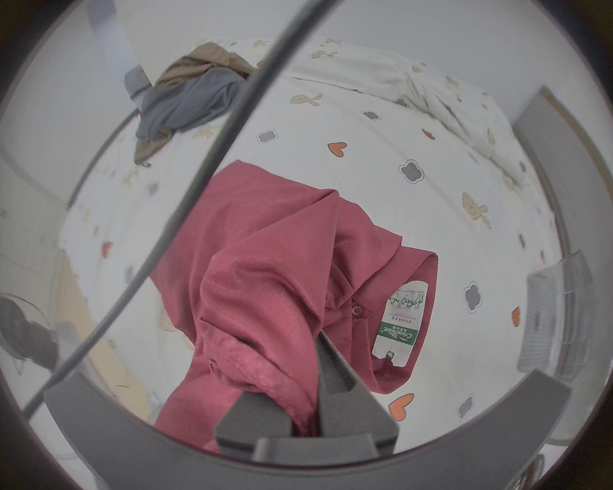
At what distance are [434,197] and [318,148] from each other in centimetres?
22.3

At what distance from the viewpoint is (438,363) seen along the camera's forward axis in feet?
0.51

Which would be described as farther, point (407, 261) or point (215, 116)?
point (215, 116)

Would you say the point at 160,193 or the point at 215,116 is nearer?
the point at 160,193

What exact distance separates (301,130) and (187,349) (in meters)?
0.42

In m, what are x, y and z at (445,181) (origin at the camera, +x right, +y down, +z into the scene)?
(0.268, -0.122, 0.247)

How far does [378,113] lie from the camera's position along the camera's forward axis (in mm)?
318

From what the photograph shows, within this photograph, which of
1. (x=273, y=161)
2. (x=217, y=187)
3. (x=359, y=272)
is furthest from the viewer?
(x=273, y=161)

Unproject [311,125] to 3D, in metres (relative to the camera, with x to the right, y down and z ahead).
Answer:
(0.011, -0.253, 0.302)

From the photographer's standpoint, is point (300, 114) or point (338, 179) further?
point (300, 114)

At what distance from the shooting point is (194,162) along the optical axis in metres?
0.28

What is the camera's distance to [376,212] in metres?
0.23

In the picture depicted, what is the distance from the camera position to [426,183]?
0.25 m

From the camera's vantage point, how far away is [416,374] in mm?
156

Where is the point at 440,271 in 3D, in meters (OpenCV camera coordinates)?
(0.194, 0.038, 0.197)

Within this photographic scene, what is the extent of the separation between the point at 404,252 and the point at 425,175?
194 millimetres

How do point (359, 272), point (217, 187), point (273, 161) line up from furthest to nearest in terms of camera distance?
point (273, 161) > point (217, 187) > point (359, 272)

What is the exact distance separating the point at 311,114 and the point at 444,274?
1.339ft

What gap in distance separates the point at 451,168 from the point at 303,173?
315 mm

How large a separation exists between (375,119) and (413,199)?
22.8cm

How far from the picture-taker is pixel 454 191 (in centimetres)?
24.0

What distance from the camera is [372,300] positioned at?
0.542 feet

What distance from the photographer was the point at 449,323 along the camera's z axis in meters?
0.17
